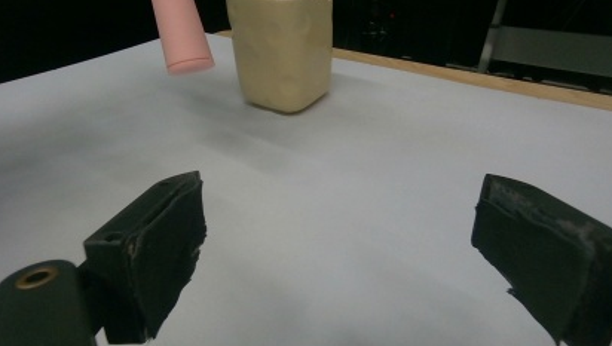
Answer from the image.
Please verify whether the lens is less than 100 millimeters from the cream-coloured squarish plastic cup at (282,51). no
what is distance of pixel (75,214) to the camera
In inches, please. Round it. 9 inches
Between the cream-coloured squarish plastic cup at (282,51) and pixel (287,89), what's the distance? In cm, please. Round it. 4 centimeters
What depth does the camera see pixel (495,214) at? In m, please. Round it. 0.08 meters
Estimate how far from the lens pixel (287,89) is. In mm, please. 314 millimeters
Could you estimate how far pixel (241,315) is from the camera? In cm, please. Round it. 17 centimeters
